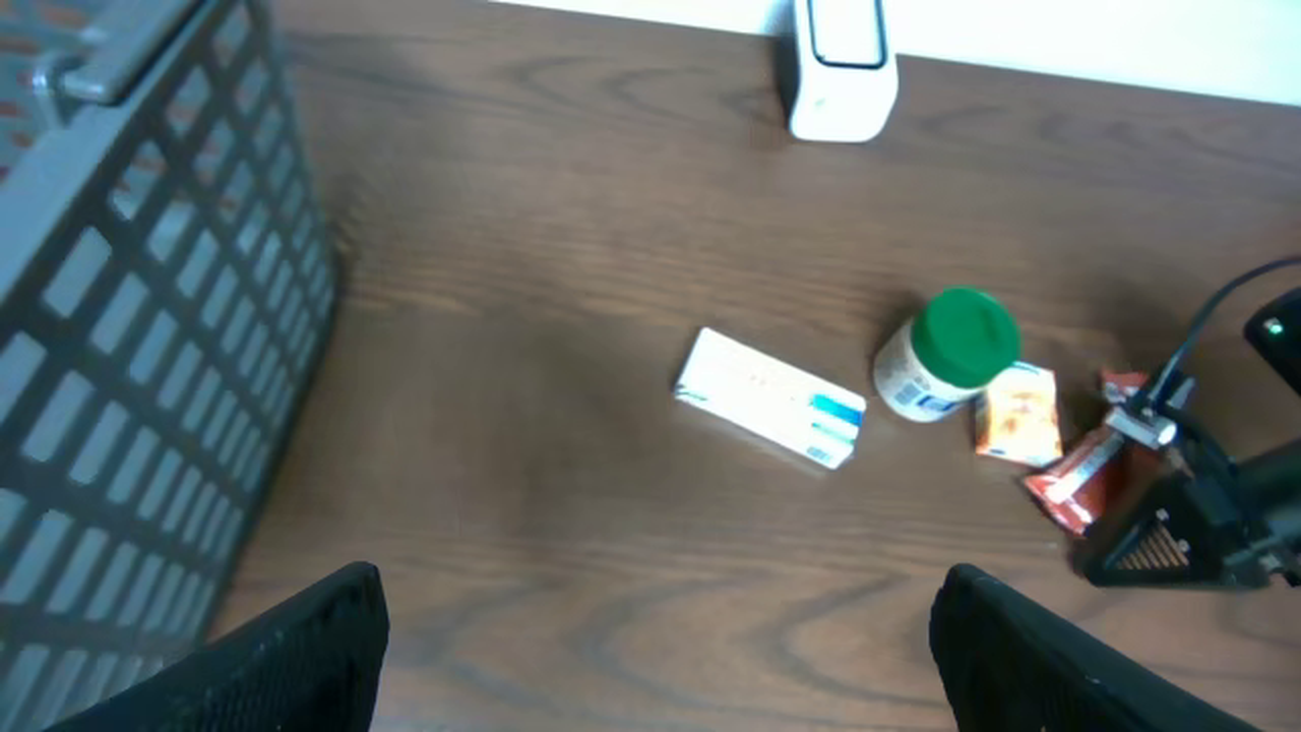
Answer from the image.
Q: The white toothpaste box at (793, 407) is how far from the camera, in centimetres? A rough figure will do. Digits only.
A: 45
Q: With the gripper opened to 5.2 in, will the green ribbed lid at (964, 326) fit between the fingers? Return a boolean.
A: True
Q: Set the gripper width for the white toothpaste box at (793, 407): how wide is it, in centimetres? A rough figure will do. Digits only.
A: 5
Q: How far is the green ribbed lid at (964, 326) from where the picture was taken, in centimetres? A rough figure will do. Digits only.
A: 43
